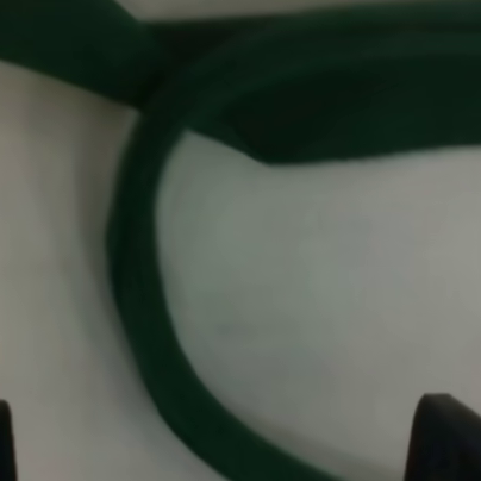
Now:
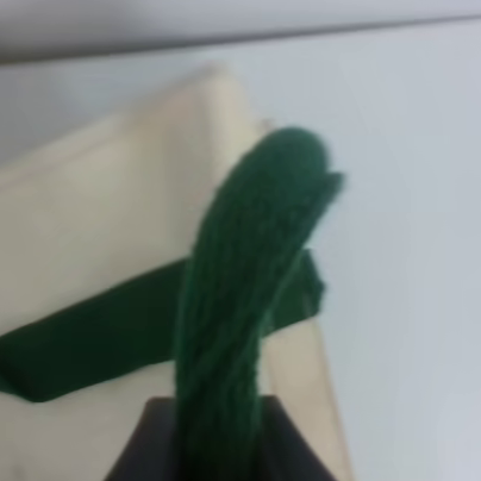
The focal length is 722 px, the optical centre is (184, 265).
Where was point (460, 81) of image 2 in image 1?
out of view
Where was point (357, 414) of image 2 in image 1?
out of view
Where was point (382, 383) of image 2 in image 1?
out of view
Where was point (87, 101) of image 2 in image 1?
out of view
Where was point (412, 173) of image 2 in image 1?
out of view
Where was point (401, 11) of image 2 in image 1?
out of view
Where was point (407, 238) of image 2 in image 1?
out of view
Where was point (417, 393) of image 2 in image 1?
out of view
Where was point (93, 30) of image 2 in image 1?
out of view
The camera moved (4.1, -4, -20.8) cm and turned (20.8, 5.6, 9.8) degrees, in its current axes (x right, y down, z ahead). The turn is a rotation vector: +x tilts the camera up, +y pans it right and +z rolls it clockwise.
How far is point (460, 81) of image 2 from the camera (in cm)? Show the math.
Match in image 1: out of view, so can't triangulate
Estimated depth ≈ 49.3 cm
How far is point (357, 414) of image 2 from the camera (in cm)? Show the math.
Match in image 1: out of view, so can't triangulate
Estimated depth ≈ 44.5 cm
